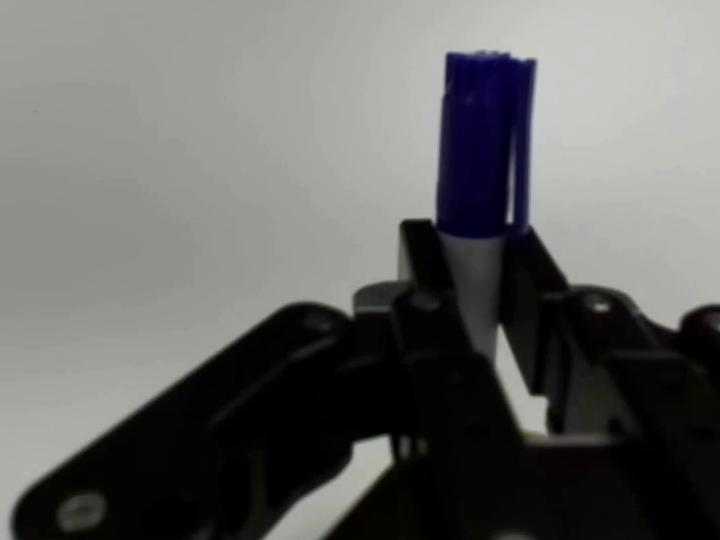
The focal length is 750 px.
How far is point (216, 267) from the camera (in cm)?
31.5
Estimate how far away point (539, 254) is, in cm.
15.1
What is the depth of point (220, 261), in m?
0.317
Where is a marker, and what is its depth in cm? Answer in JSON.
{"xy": [489, 78], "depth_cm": 14.9}
